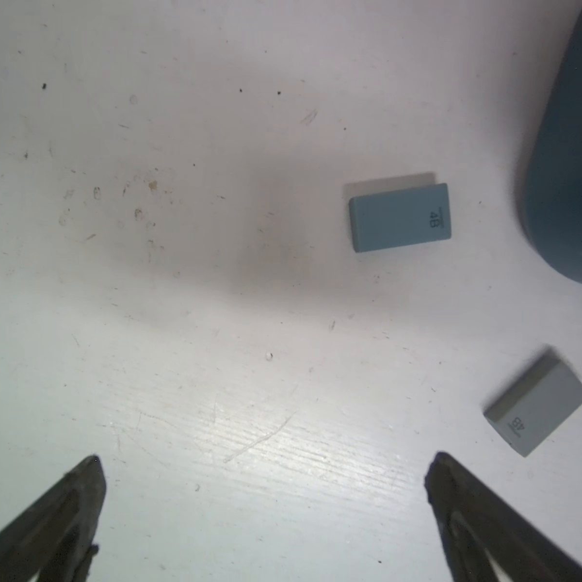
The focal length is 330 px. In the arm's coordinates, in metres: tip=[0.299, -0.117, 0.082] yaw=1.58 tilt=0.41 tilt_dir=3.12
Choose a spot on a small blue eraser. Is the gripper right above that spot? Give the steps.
Small blue eraser: at (404, 217)
Where the gripper would land: (266, 382)
Offset right in the image ~ 0.065 m
Offset up in the image ~ 0.077 m
Image right, in the arm's axes = (cos(yaw), sin(yaw)) = (cos(1.58), sin(1.58)) = (-0.009, 1.000)
Image up, in the arm's axes = (-sin(yaw), cos(yaw)) = (-1.000, -0.009)
Move = offset right * image right + offset up * image up = 0.065 * (-0.009, 1.000) + 0.077 * (-1.000, -0.009) = (-0.078, 0.064) m
Target = tip + move = (0.299, -0.117) + (-0.078, 0.064) = (0.221, -0.053) m
Length of the move = sqrt((-0.078)**2 + 0.064**2) = 0.101 m
Lined up (within 0.02 m)? 0.101 >= 0.02, so no
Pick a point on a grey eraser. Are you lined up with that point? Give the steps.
Grey eraser: at (546, 395)
Where the gripper would land: (266, 382)
Offset right in the image ~ 0.138 m
Offset up in the image ~ -0.003 m
Image right, in the arm's axes = (cos(yaw), sin(yaw)) = (cos(1.58), sin(1.58)) = (-0.009, 1.000)
Image up, in the arm's axes = (-sin(yaw), cos(yaw)) = (-1.000, -0.009)
Move = offset right * image right + offset up * image up = 0.138 * (-0.009, 1.000) + (-0.003) * (-1.000, -0.009) = (0.002, 0.138) m
Target = tip + move = (0.299, -0.117) + (0.002, 0.138) = (0.301, 0.021) m
Length of the move = sqrt(0.002**2 + 0.138**2) = 0.138 m
Lined up (within 0.02 m)? 0.138 >= 0.02, so no
